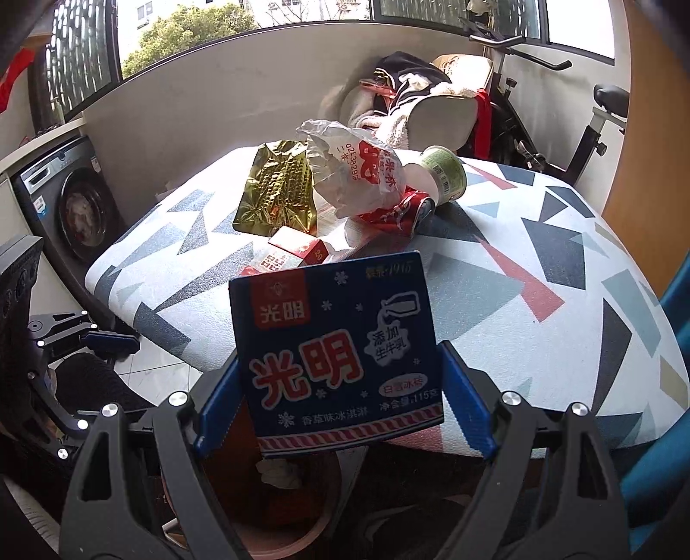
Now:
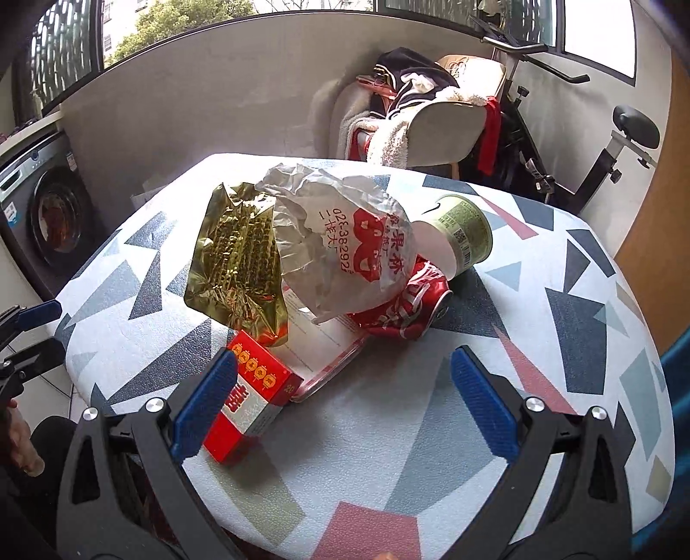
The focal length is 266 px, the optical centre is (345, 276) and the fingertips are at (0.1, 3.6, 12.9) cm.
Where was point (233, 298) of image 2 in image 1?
[275, 214]
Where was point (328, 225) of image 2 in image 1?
[343, 156]
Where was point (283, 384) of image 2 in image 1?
[315, 247]
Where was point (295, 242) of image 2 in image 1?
[322, 165]
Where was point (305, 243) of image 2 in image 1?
[328, 165]
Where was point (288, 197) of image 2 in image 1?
[317, 135]
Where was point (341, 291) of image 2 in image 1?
[353, 191]
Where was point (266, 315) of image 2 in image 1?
[301, 219]
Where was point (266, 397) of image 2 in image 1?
[301, 256]
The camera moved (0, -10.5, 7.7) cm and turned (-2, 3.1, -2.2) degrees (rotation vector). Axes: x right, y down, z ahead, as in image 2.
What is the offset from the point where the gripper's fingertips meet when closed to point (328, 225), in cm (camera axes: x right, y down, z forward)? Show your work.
Same point in image 1: (343, 156)
Lens distortion: too large to triangulate
Estimated depth ≈ 17.3 cm
Right of the camera = (x - centre x) × depth / focal length = (328 - 345) × 17.3 / 266 = -1.1 cm
Down from the camera = (y - centre y) × depth / focal length = (225 - 276) × 17.3 / 266 = -3.3 cm
From the fingertips = (right, down, depth) - fingertips = (-1.1, -3.3, 17.3) - (0.1, 3.6, 12.9) = (-1.2, -6.9, 4.4) cm
Between the fingers? no
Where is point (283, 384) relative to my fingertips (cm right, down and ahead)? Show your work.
Same point in image 1: (315, 247)
Lens distortion: small
With the camera's turn undone = (315, 247) rotated by (2, -3.1, 2.2) degrees = (301, 236)
Parallax in y = 236 - 384 = -148 px
Pixels from centre = 236 - 276 = -40 px
Depth = (focal length × move down - pixels from centre × move ahead) / parallax = (266 × (-10.5) - (-40) × 7.7) / (-148) = (-2793 - (-308)) / (-148) = -2485 / (-148) = 16.8 cm
Right of the camera ≈ -4.2 cm
Down from the camera ≈ 7.4 cm
From the fingertips = (right, down, depth) - fingertips = (-4.2, 7.4, 16.8) - (0.1, 3.6, 12.9) = (-4.3, 3.8, 3.9) cm
Between the fingers? no
